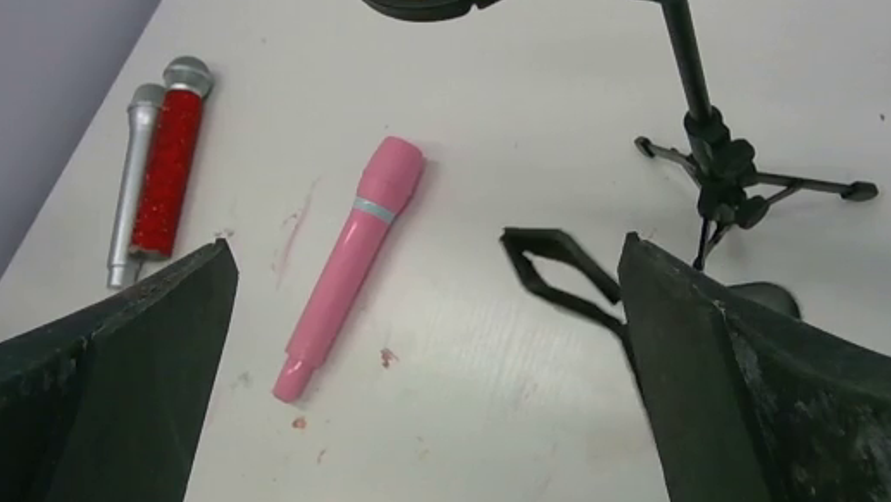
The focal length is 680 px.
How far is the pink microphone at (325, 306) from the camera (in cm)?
56.1
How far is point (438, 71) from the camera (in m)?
0.65
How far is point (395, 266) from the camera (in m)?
0.58
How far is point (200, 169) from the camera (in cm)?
73.0
